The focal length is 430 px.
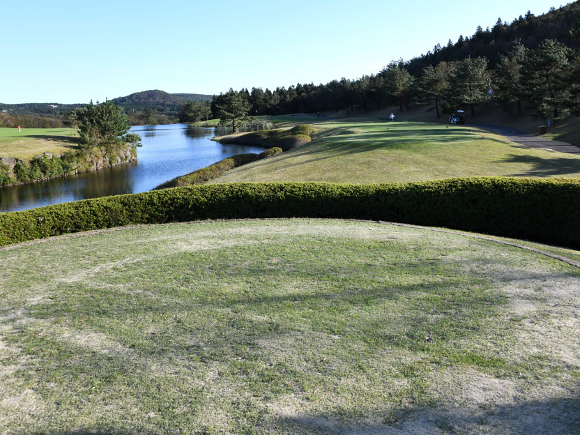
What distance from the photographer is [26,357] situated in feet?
16.0

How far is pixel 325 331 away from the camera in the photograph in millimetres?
5073

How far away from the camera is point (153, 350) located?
4.86 m

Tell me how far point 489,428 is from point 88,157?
48.5m

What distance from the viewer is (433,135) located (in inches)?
1270

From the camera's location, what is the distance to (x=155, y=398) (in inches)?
157

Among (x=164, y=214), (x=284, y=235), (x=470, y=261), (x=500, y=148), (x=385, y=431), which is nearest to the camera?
(x=385, y=431)

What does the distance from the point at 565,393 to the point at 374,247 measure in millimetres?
4885

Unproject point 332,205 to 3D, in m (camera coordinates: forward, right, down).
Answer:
(12.54, 1.26, -0.34)

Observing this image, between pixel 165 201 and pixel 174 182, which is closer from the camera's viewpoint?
pixel 165 201

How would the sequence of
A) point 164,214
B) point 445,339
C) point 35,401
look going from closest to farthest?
point 35,401
point 445,339
point 164,214

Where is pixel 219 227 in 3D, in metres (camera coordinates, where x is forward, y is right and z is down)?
(11.23, -1.82, 0.26)

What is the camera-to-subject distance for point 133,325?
5503 millimetres

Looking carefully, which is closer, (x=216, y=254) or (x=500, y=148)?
(x=216, y=254)

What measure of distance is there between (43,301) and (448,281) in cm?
603

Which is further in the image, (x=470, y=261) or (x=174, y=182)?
(x=174, y=182)

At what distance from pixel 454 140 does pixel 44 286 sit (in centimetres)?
2769

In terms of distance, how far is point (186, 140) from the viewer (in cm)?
7456

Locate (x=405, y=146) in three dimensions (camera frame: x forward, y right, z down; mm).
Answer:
(26221, 7143, -4417)

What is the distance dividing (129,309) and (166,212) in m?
7.10

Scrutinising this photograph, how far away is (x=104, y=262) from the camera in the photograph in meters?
8.36

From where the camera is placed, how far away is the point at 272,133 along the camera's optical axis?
58.8m

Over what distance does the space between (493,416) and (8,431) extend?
402cm
